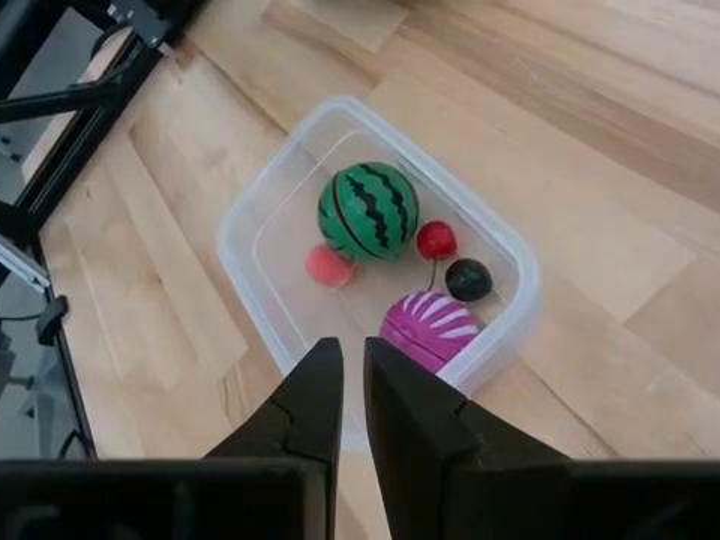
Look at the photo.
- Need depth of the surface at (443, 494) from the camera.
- Somewhere near 65 millimetres.
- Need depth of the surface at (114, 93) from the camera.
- Somewhere near 591 millimetres.
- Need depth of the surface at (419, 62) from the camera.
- Somewhere near 372 millimetres.
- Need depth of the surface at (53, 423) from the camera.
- Somewhere near 1736 millimetres.
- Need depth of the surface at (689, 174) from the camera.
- Somewhere near 259 millimetres.
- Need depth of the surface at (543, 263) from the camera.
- Somewhere near 282 millimetres.
